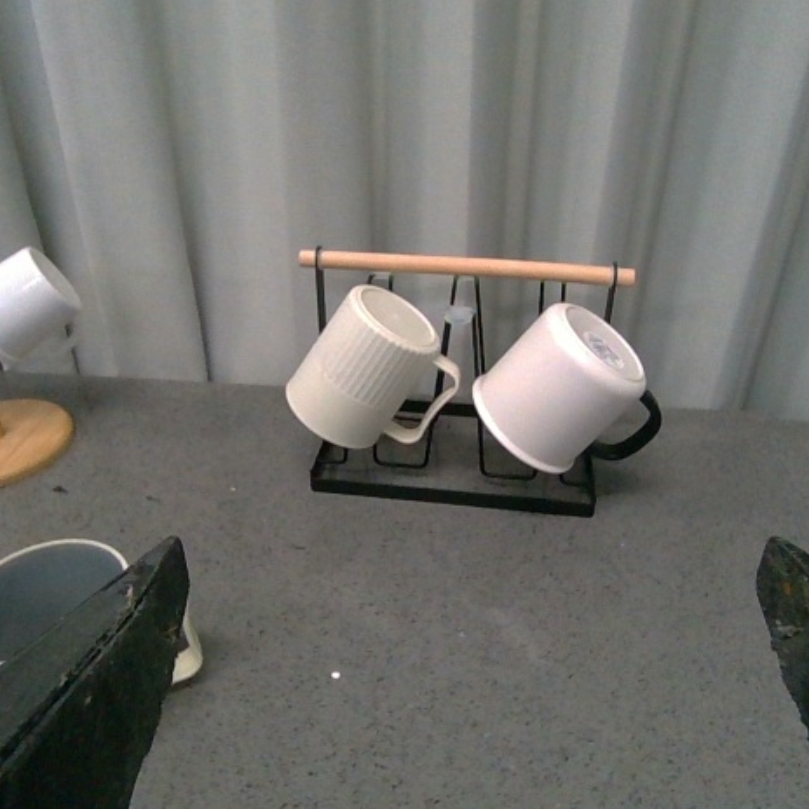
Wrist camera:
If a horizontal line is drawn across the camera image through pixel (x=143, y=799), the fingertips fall above it.
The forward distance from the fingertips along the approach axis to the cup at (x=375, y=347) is 35cm.
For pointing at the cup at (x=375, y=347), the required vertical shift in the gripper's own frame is down.
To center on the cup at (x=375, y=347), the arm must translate left.
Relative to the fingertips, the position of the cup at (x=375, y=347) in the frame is higher.
